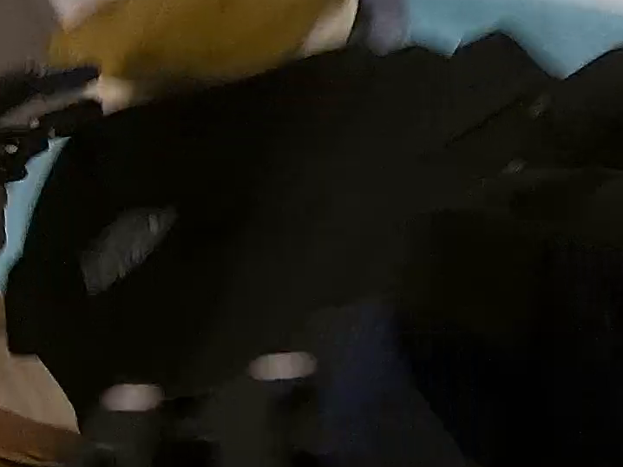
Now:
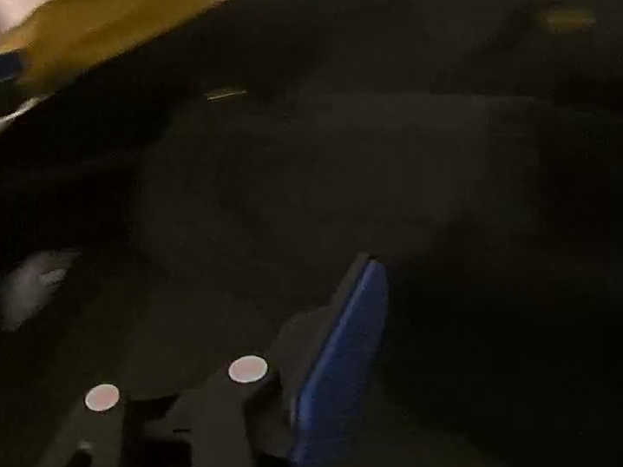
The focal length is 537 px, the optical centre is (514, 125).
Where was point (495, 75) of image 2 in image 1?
[500, 139]
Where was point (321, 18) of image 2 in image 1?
[387, 78]
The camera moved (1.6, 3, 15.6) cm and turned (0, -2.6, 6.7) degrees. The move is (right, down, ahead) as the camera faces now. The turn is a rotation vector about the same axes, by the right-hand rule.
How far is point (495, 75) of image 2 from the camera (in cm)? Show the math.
In image 1: (500, 139)
Lens distortion: small
Without the rotation = (500, 139) rotated by (0, 2.6, -6.7) degrees = (526, 139)
Parallax in y = 139 − 75 = 64 px
Pixels from centre = 139 − 125 = 14 px
Depth = (focal length × move down − pixels from centre × move ahead) / parallax = (537 × 3 − 14 × 15.6) / 64 = (1611 − 218.4) / 64 = 1392.6 / 64 = 21.8 cm
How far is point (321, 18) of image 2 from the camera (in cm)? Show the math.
In image 1: (387, 78)
Lens distortion: too large to triangulate
Depth by eye ≈ 26.7 cm
